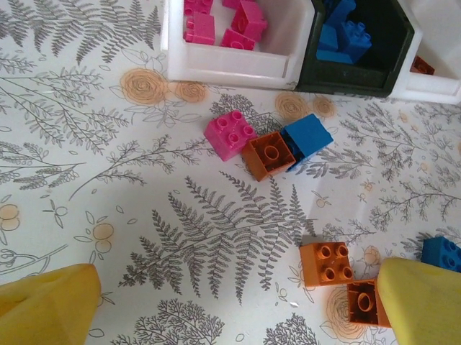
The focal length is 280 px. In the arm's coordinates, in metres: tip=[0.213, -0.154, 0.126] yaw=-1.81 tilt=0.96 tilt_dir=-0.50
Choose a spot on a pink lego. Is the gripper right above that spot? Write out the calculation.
Pink lego: pixel (248, 21)
Where the gripper would land: (181, 294)
Gap right in the picture ≈ 0.042 m
Gap up in the picture ≈ 0.245 m
Picture right, in the arm's axes = (cos(yaw), sin(yaw)) = (cos(-1.81), sin(-1.81)) = (-0.237, -0.972)
Picture up, in the arm's axes = (-sin(yaw), cos(yaw)) = (0.972, -0.237)
Move = gap right × picture right + gap up × picture up = 0.042 × (-0.237, -0.972) + 0.245 × (0.972, -0.237) = (0.228, -0.099) m
New position = tip + move = (0.213, -0.154) + (0.228, -0.099) = (0.441, -0.253) m
Length of the move = √(0.228² + (-0.099)²) = 0.249 m
Lined up (within 0.02 m)? 0.249 ≥ 0.02, so no
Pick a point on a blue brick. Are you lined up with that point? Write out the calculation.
Blue brick: pixel (305, 136)
Where the gripper would land: (181, 294)
Gap right in the picture ≈ 0.091 m
Gap up in the picture ≈ 0.123 m
Picture right, in the arm's axes = (cos(yaw), sin(yaw)) = (cos(-1.81), sin(-1.81)) = (-0.237, -0.972)
Picture up, in the arm's axes = (-sin(yaw), cos(yaw)) = (0.972, -0.237)
Move = gap right × picture right + gap up × picture up = 0.091 × (-0.237, -0.972) + 0.123 × (0.972, -0.237) = (0.098, -0.118) m
New position = tip + move = (0.213, -0.154) + (0.098, -0.118) = (0.311, -0.272) m
Length of the move = √(0.098² + (-0.118)²) = 0.153 m
Lined up (within 0.02 m)? 0.153 ≥ 0.02, so no
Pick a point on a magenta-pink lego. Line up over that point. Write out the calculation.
Magenta-pink lego: pixel (227, 132)
Where the gripper would land: (181, 294)
Gap right in the picture ≈ 0.026 m
Gap up in the picture ≈ 0.122 m
Picture right, in the arm's axes = (cos(yaw), sin(yaw)) = (cos(-1.81), sin(-1.81)) = (-0.237, -0.972)
Picture up, in the arm's axes = (-sin(yaw), cos(yaw)) = (0.972, -0.237)
Move = gap right × picture right + gap up × picture up = 0.026 × (-0.237, -0.972) + 0.122 × (0.972, -0.237) = (0.112, -0.054) m
New position = tip + move = (0.213, -0.154) + (0.112, -0.054) = (0.325, -0.208) m
Length of the move = √(0.112² + (-0.054)²) = 0.124 m
Lined up before the move (within 0.02 m)? 0.124 ≥ 0.02, so no
